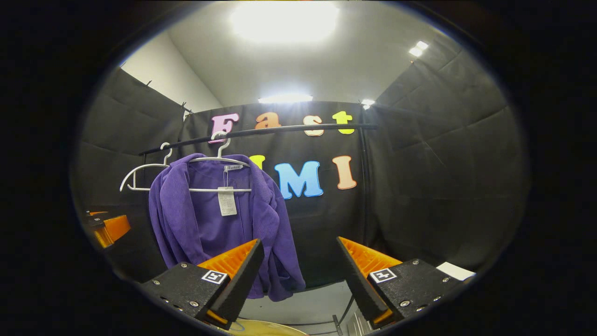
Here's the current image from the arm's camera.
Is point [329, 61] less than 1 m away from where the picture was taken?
Nope.

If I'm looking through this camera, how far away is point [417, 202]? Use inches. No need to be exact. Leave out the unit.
24

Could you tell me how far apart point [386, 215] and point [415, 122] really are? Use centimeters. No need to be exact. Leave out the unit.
69

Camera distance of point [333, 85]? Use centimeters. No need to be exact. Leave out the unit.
254

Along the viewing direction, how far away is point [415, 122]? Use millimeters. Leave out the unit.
623

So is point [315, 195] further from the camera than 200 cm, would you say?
Nope.

